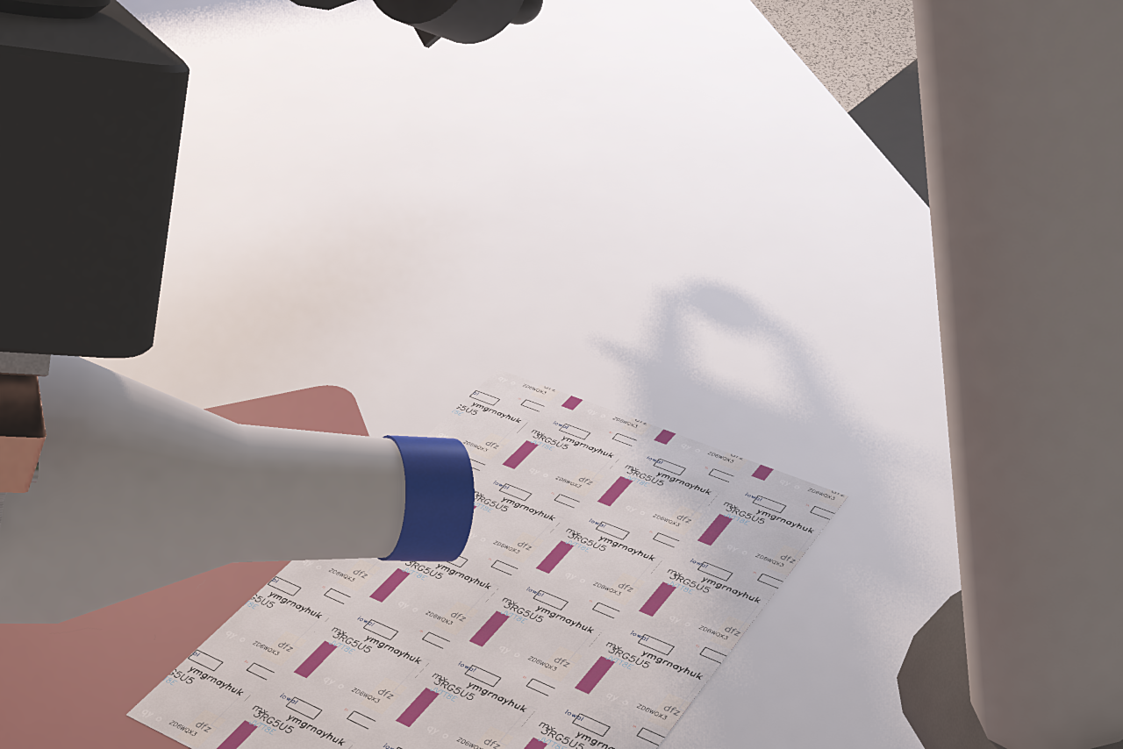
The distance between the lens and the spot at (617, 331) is 104 centimetres.
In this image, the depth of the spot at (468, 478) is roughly 44 centimetres.
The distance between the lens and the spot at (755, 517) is 91 centimetres.
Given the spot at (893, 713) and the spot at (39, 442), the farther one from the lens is the spot at (893, 713).
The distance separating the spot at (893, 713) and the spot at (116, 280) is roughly 55 centimetres.
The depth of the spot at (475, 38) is 105 centimetres.
